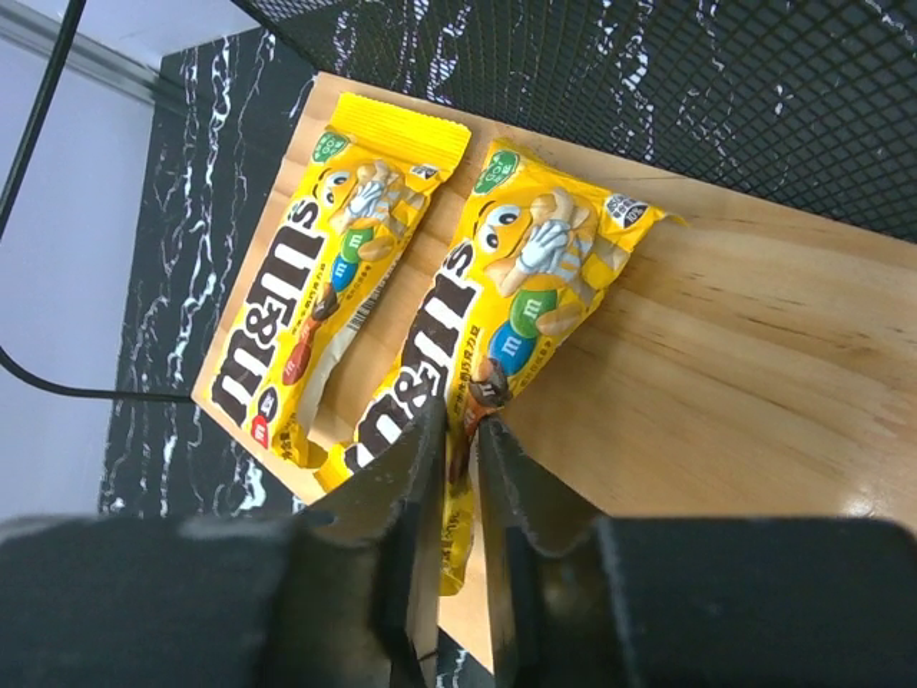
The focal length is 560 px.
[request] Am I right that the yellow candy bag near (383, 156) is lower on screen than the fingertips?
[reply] no
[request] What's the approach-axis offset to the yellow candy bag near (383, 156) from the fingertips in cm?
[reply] 9.0
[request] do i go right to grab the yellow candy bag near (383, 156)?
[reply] no
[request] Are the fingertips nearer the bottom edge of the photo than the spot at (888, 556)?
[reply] no
